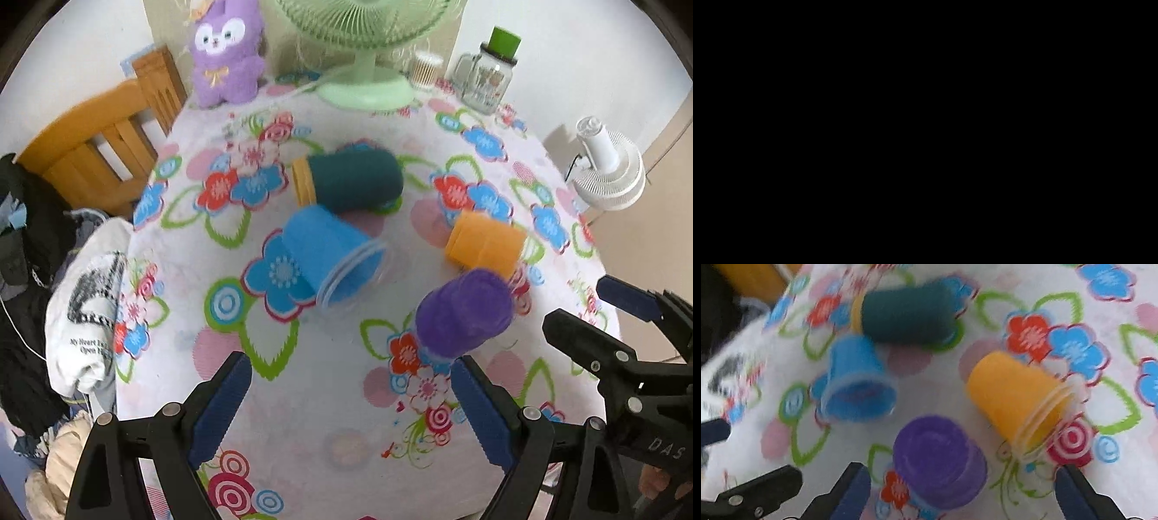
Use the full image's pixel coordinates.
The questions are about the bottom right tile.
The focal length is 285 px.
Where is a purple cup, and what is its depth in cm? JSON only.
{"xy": [939, 461], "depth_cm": 18.1}
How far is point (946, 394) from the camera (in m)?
0.293
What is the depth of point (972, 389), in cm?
25.0
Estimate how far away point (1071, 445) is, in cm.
25.1
